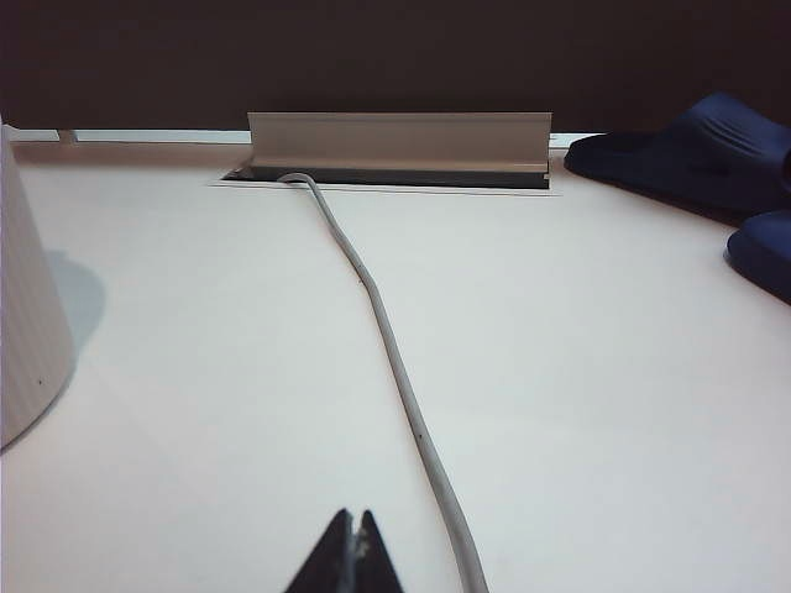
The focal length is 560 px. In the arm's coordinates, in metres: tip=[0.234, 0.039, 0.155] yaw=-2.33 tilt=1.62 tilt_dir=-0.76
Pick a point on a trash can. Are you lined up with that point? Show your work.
Trash can: pixel (25, 335)
Where the gripper would land, going straight down: below the image
Offset right in the image ~ -0.202 m
Offset up in the image ~ 0.183 m
Image right, in the arm's axes = (cos(yaw), sin(yaw)) = (cos(-2.33), sin(-2.33)) = (-0.688, -0.725)
Image up, in the arm's axes = (-sin(yaw), cos(yaw)) = (0.725, -0.688)
Move = offset right * image right + offset up * image up = -0.202 * (-0.688, -0.725) + 0.183 * (0.725, -0.688) = (0.272, 0.021) m
New position = tip + move = (0.234, 0.039) + (0.272, 0.021) = (0.506, 0.060) m
Length of the move = sqrt(0.272**2 + 0.021**2) = 0.273 m
Lined up (within 0.02 m)? 0.273 >= 0.02, so no
